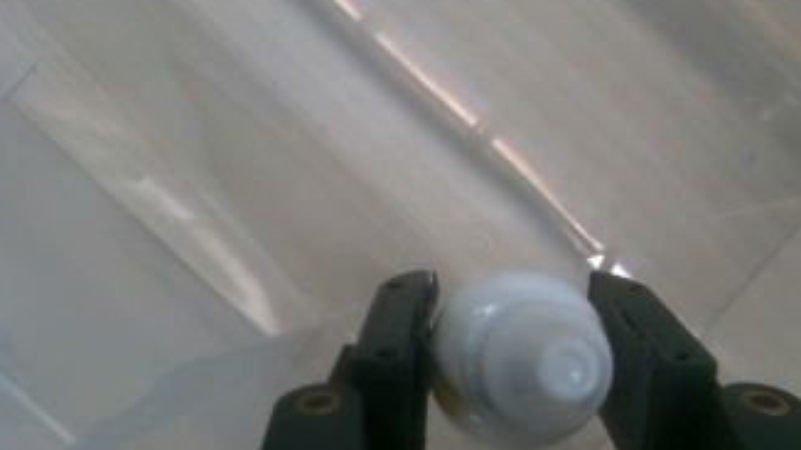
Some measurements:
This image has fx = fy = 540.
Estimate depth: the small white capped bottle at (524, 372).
Around 7.4 cm.
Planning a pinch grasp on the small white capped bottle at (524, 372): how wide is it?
It measures about 2.8 cm.
